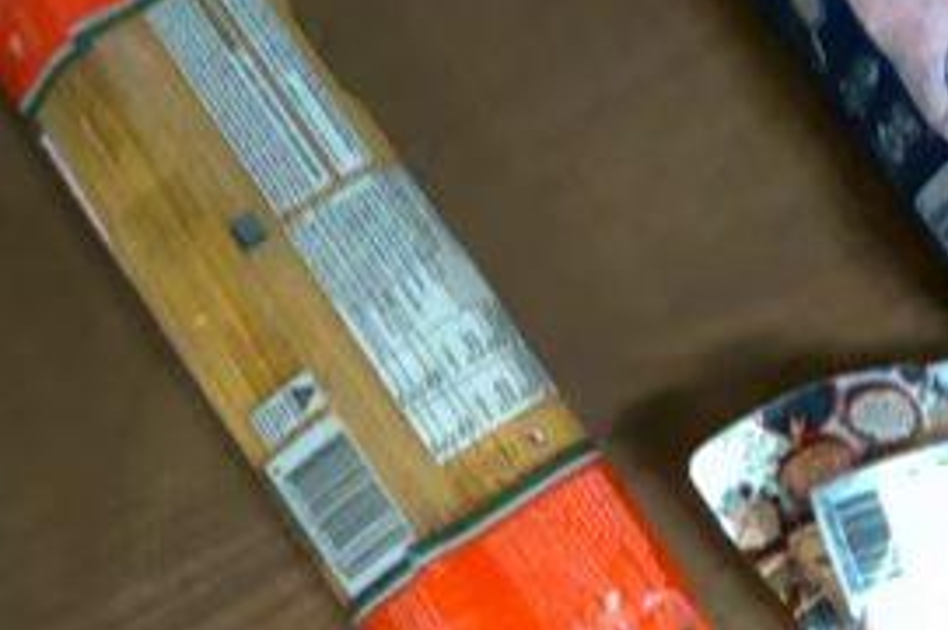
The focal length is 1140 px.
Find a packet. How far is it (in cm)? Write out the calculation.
Location: (341, 334)
Endpoints: (198, 380), (439, 225)
Span in pixels = sqrt((439 - 198)**2 + (380 - 225)**2) = 287 px
Real span ~ 8.2 cm
Distance = focal length * real span / span in pixels = 1140 * 8.2 / 287 = 32.6 cm
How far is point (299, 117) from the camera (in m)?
0.321
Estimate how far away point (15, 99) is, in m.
0.343
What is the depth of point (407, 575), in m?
0.303
